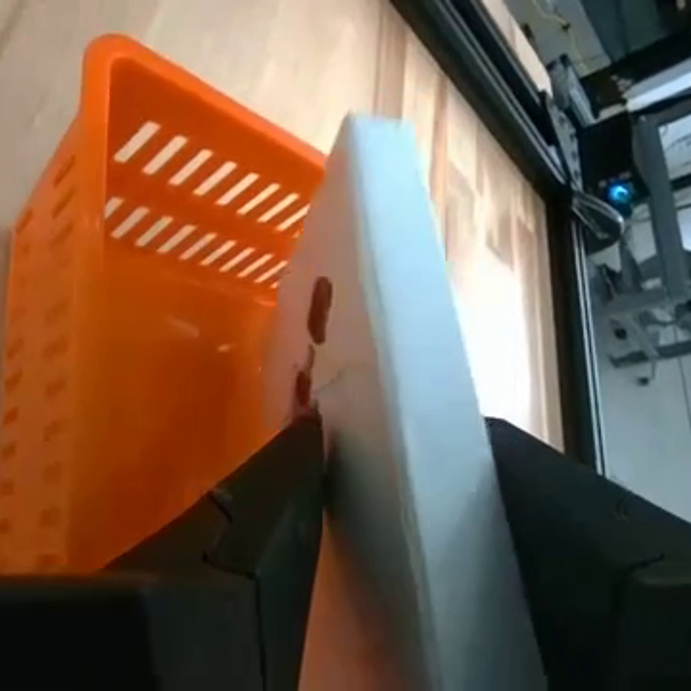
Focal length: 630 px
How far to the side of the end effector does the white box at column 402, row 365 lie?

Left 0.003 m.

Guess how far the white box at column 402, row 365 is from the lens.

0.087 m.

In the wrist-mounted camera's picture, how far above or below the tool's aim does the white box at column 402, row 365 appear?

Up 0.022 m.

